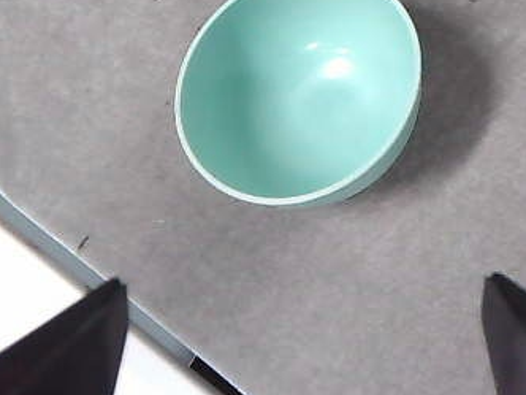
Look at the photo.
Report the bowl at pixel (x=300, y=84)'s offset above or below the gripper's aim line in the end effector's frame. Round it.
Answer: 0.05 m down.
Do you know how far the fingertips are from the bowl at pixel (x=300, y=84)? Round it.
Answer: Approx. 0.27 m.
